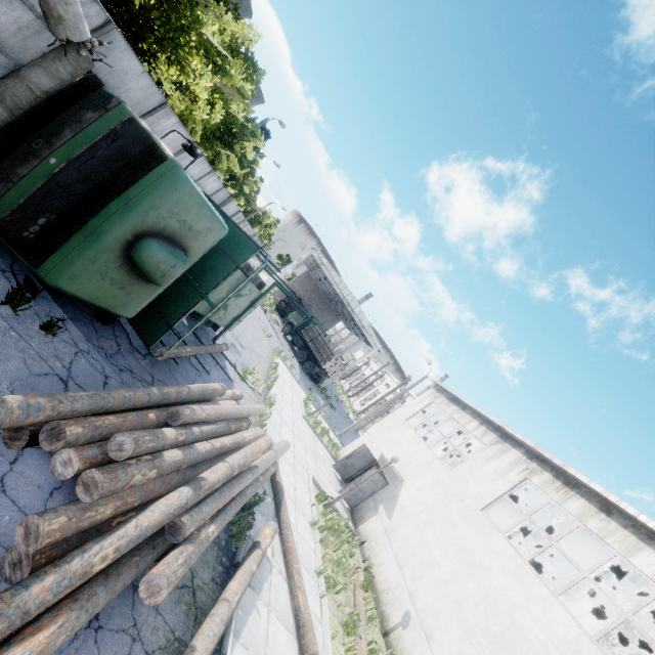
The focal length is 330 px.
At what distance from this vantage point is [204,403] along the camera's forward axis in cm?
722

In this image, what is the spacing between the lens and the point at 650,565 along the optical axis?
320 inches

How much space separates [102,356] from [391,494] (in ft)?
44.6

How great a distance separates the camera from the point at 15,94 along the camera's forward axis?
4.93 m

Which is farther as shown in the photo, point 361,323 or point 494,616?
point 361,323

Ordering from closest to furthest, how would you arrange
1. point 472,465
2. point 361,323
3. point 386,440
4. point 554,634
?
point 554,634 < point 472,465 < point 386,440 < point 361,323

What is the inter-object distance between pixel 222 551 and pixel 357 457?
13.0 metres

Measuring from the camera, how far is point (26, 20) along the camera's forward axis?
5367mm

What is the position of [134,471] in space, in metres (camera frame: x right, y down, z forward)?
(-2.34, 1.75, 3.98)

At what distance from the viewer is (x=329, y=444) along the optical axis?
67.4 feet

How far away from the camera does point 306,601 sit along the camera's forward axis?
22.4ft

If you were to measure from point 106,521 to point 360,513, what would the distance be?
13721mm

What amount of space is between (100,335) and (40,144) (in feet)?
11.0

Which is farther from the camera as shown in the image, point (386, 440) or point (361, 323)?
point (361, 323)

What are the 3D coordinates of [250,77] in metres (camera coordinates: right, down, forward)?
(-2.97, -9.63, 12.60)

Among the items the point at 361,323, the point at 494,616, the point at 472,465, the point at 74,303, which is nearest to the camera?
the point at 74,303

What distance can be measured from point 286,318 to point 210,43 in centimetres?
2818

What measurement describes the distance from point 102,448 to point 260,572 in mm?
4555

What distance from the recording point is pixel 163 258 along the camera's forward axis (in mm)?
5754

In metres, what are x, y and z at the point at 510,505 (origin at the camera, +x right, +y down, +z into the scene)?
(12.81, 12.45, 22.97)

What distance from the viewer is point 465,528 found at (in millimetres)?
11719

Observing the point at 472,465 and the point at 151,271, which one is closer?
the point at 151,271

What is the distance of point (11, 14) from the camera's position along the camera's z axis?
5.19 m
